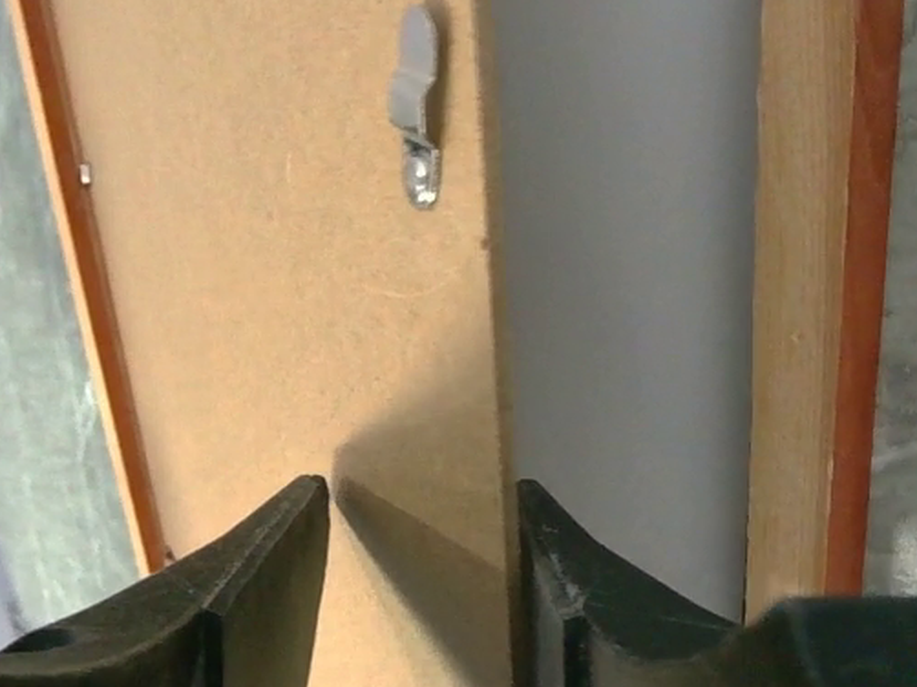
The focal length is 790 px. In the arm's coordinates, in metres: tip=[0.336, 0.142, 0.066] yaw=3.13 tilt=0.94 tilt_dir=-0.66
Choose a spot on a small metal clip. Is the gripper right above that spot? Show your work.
Small metal clip: at (413, 77)
Going straight down, the gripper lands at: (416, 494)
Error right in the picture ≈ 0.015 m
Error up in the picture ≈ 0.072 m
Picture right, in the arm's axes = (cos(yaw), sin(yaw)) = (cos(3.13), sin(3.13)) = (-1.000, 0.012)
Picture up, in the arm's axes = (-sin(yaw), cos(yaw)) = (-0.012, -1.000)
Move = error right · picture right + error up · picture up = 0.015 · (-1.000, 0.012) + 0.072 · (-0.012, -1.000) = (-0.016, -0.072) m
Target = tip + move = (0.336, 0.142) + (-0.016, -0.072) = (0.320, 0.070) m
Length of the move = √((-0.016)² + (-0.072)²) = 0.074 m
Lined up (within 0.02 m)? 0.074 ≥ 0.02, so no
